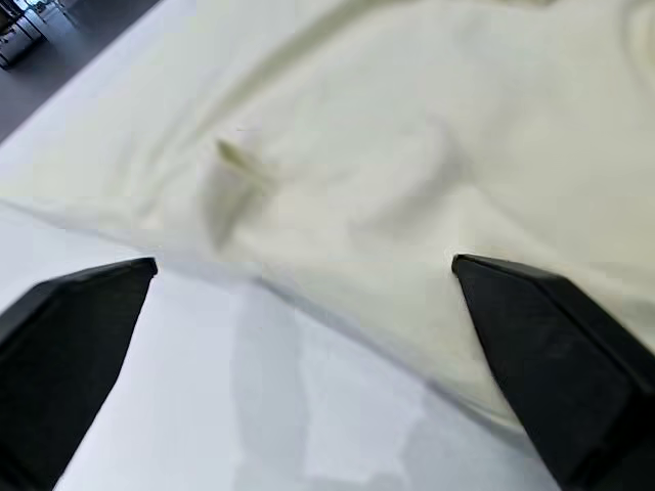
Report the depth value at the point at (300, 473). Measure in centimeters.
The point at (300, 473) sits about 10.3 cm away.
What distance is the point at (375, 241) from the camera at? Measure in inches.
It's roughly 4.6 in from the lens.
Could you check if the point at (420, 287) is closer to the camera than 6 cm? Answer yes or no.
No.
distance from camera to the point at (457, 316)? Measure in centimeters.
About 9.6 cm.
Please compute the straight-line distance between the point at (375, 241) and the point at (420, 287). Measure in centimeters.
~2.5 cm
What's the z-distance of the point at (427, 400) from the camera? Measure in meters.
Roughly 0.095 m from the viewpoint.
